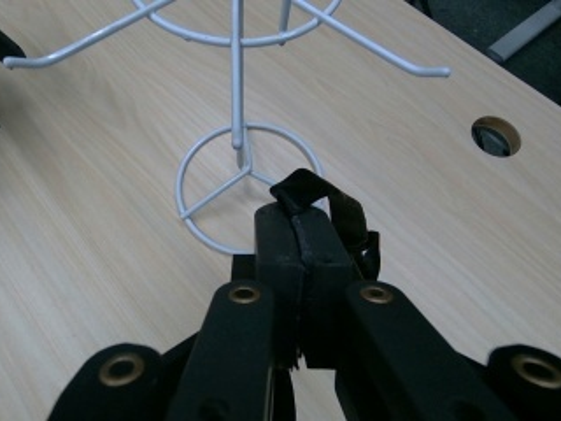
<question>What is the distance between the camera and point (90, 83)? (in millimeters) Number only.</question>
<answer>388</answer>
<question>What is the distance between the camera and point (489, 195)? (in millimeters) Number only.</question>
<answer>369</answer>
<question>What is the distance between the camera and point (516, 190)? (in millimeters) Number only.</question>
<answer>374</answer>
<question>What is the distance between the camera and point (412, 199)? (in millimeters) Number only.</question>
<answer>361</answer>
<question>What is the distance between the camera and point (328, 44)? (in millimeters) Number only.</question>
<answer>431</answer>
<question>What is the distance between the camera and point (425, 58)? (in millimeters) Number only.</question>
<answer>432</answer>
<question>Tell me how far it is between point (328, 44) and point (90, 83). (in millimeters) Number only.</question>
<answer>263</answer>
